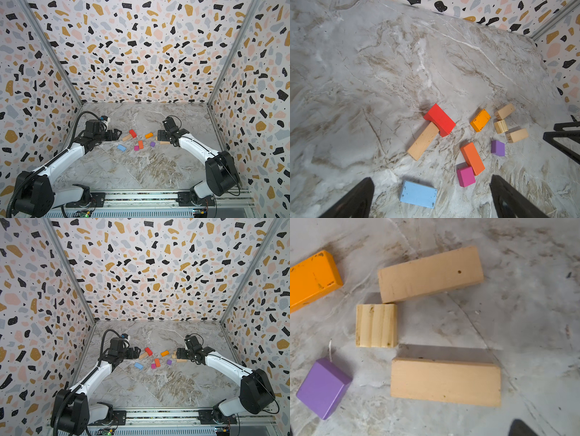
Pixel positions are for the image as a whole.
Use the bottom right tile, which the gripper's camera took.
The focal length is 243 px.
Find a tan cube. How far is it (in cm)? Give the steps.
Pixel: (376, 325)
Opposite edges: (355, 325), (397, 325)
Span in the image = 397 − 355 = 42 px
Real span ≈ 3.1 cm
Distance = focal length × real span / span in the image = 243 × 3.1 / 42 = 17.9 cm
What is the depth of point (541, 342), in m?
0.173
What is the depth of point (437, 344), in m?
0.184
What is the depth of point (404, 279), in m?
0.178
